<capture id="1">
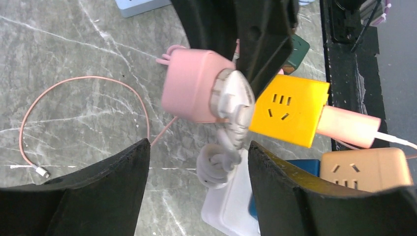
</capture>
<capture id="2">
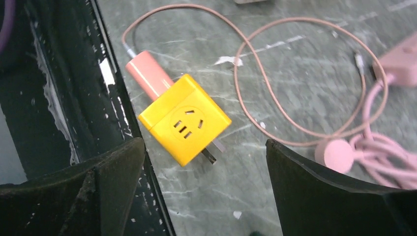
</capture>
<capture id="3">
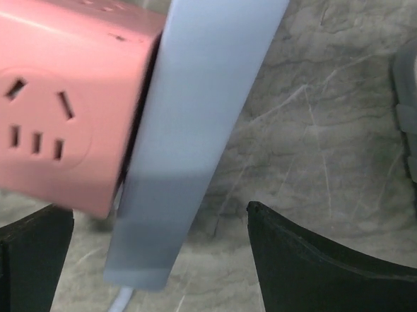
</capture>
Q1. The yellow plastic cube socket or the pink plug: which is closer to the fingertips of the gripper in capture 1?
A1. the pink plug

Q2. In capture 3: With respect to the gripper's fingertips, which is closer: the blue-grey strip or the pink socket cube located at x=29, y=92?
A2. the blue-grey strip

